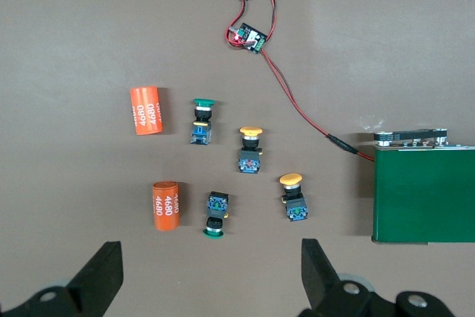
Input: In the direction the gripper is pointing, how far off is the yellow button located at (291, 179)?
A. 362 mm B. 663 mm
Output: A
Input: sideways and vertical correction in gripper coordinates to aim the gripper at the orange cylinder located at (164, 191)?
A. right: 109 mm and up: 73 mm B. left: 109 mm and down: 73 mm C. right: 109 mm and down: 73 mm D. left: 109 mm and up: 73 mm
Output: B
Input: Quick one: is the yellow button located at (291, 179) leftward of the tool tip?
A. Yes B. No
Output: B
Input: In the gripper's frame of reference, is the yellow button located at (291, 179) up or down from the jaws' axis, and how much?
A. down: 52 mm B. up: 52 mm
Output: A
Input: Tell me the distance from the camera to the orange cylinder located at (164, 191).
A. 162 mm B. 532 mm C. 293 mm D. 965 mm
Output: B
